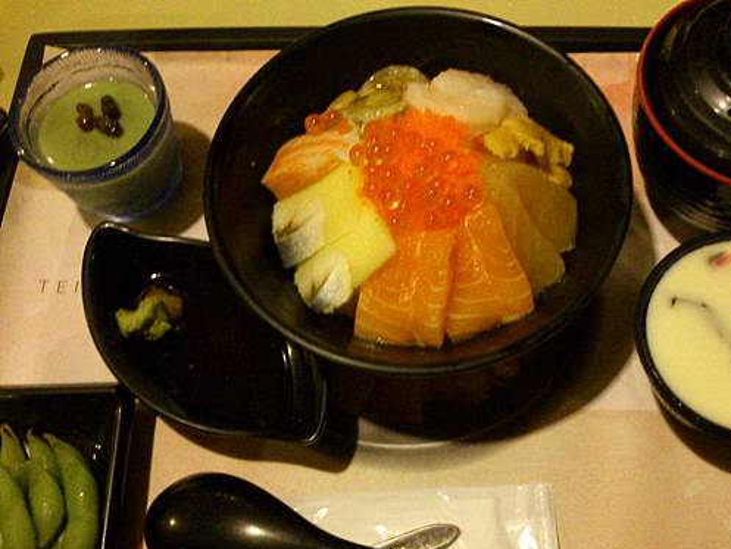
> How far back from the lens is the black oval dish at (203, 343)?
approx. 0.502 m
> From the camera's viewpoint, is the glass cup of matcha drink at (100, 131) closer in than the sashimi rice bowl?
no
> What's the depth of the black plastic spoon at (287, 540) in this frame?
approx. 0.444 m
> Give me the direct distance from the glass cup of matcha drink at (100, 131) to the black plastic spoon at (287, 540).
approx. 0.206 m
> Compute the depth of the spot at pixel (283, 243) in camera coordinates.
approx. 0.471 m
> Find the distance between the spot at pixel (177, 527) and the camera.
approx. 0.446 m
> I want to know how far the spot at pixel (19, 515) is from the camera.
approx. 0.445 m
> Checking: how far is the spot at pixel (678, 133) from my camera right now?
approx. 0.467 m
